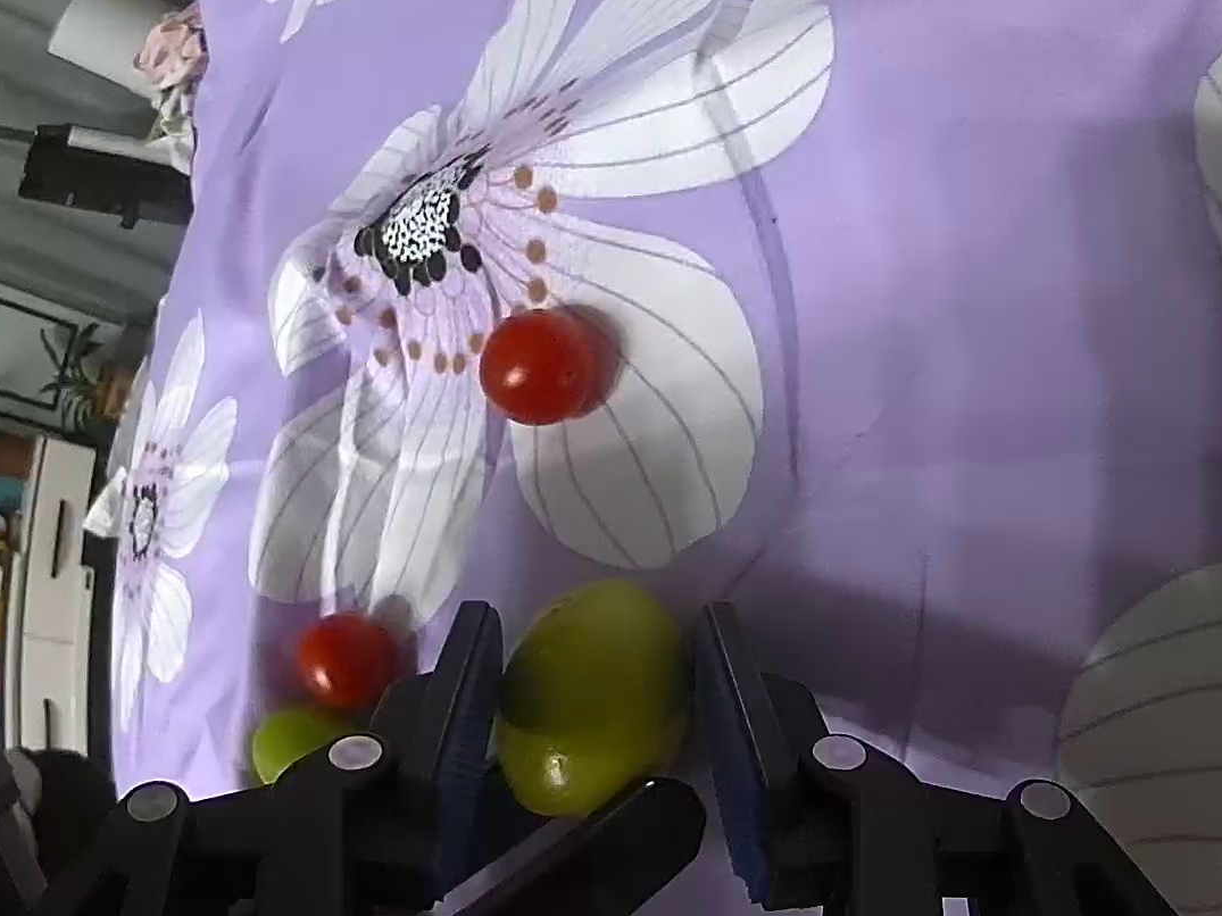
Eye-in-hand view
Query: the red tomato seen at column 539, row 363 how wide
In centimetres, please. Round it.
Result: ~3 cm.
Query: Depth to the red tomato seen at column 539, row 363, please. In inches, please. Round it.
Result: ~6 in.
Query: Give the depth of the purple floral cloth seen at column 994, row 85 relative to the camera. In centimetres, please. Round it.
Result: ~9 cm.
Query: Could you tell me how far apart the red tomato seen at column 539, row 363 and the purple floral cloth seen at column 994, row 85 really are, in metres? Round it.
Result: ~0.11 m.
